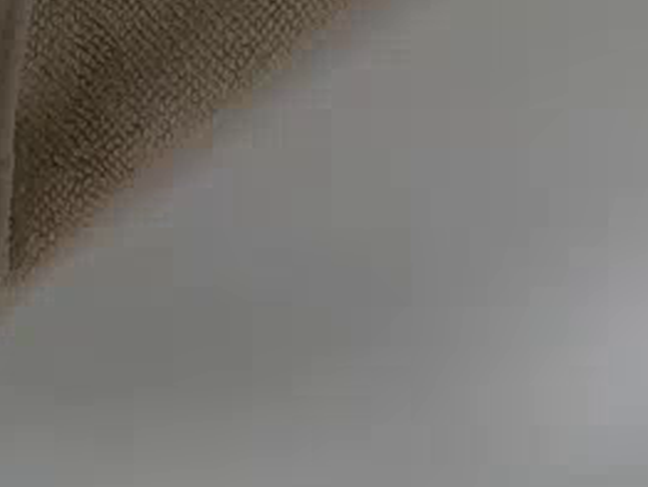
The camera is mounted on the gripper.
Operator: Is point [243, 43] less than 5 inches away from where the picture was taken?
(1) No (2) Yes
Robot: (1)
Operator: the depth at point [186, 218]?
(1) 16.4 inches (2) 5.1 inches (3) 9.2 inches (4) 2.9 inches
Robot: (3)
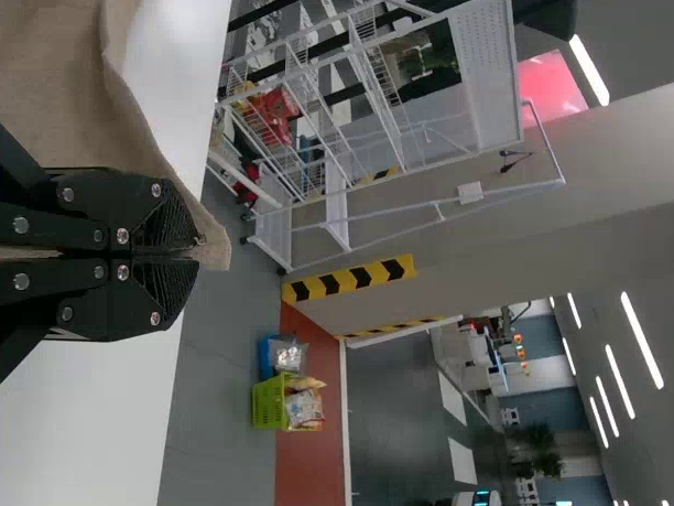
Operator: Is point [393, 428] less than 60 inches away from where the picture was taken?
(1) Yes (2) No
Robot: (2)
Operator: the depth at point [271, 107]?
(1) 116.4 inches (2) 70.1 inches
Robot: (2)
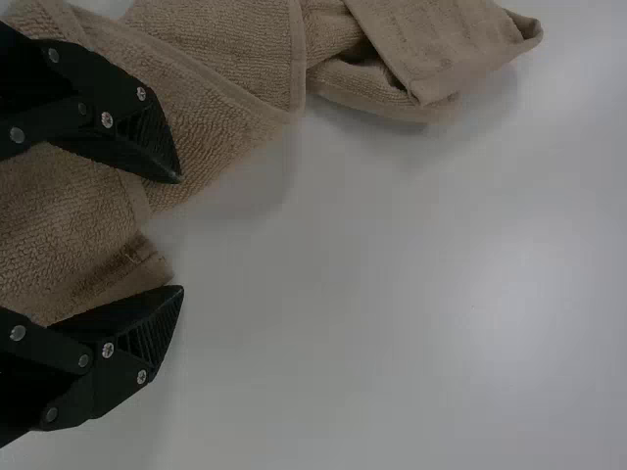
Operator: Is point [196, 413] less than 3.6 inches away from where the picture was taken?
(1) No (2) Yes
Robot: (1)
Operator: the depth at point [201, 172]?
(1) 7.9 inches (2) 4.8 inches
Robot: (1)
